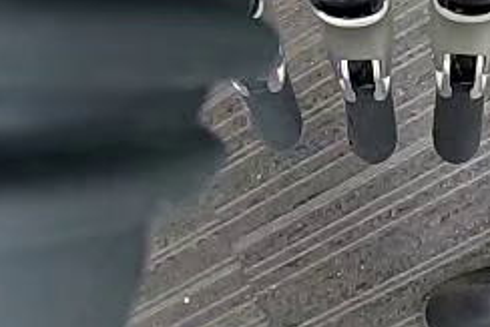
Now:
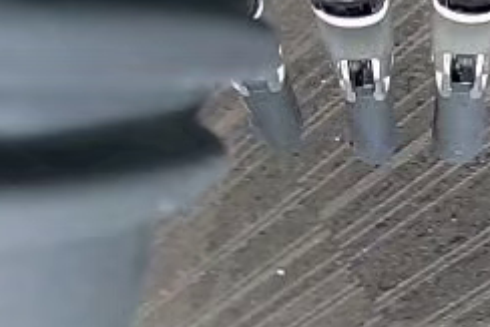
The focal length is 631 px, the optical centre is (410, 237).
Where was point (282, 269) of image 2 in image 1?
[187, 297]
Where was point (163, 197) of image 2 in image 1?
on the gripper
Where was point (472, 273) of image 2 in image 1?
[373, 319]
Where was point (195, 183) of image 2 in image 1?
on the gripper
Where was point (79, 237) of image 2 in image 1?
on the gripper
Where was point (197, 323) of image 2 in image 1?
out of view
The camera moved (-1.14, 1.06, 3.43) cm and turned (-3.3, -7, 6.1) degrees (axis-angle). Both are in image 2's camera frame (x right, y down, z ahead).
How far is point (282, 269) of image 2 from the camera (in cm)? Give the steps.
Same point in image 1: (187, 297)
Lens distortion: small
With the camera's turn undone = (187, 297) rotated by (3.3, 7, -6.1) degrees = (277, 278)
Disparity in y = 278 - 269 = 9 px, too small to triangulate
Depth by eye ~ 65.4 cm
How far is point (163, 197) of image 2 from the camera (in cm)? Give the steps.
Same point in image 1: it moves with the camera, so can't triangulate
Depth by eye ~ 6.9 cm
